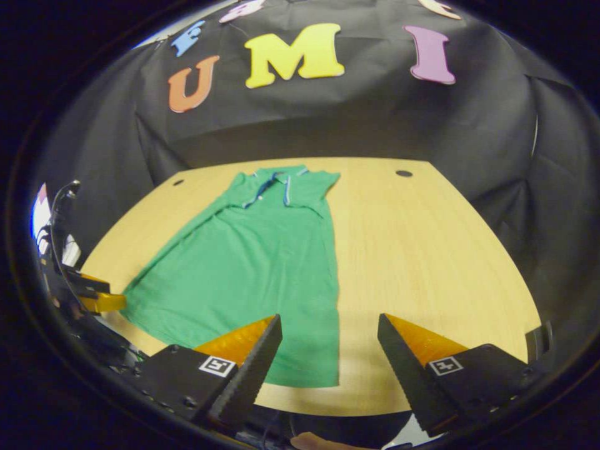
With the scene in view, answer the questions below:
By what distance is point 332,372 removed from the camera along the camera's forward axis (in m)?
0.159

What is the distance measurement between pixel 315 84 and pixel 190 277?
0.674 meters

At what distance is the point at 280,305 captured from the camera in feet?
0.794

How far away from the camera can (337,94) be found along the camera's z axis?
497mm

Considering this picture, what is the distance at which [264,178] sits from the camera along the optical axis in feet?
1.874

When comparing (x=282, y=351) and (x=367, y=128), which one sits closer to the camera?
(x=282, y=351)

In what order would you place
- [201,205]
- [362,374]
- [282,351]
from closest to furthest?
[362,374] → [282,351] → [201,205]

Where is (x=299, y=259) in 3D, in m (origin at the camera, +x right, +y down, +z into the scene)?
(-0.001, 0.060, 0.309)

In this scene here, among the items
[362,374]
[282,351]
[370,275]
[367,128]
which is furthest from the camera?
[367,128]

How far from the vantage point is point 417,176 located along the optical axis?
0.521 meters

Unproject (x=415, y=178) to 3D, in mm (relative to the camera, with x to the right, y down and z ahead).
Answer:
(337, -161, 508)

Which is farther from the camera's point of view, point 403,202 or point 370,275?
point 403,202

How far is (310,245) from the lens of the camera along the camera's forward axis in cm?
33.1

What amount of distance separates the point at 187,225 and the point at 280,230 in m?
0.231

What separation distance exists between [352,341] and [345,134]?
656 mm

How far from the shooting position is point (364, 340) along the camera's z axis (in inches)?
7.38

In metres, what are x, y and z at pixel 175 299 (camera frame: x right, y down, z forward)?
(-0.206, 0.130, 0.257)

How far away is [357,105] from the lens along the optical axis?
510 mm

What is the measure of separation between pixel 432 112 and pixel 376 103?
0.193m

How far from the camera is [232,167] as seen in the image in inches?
28.87

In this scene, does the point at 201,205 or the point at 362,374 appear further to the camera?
the point at 201,205

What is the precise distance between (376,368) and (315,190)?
0.420m

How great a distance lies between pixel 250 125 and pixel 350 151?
1.256ft
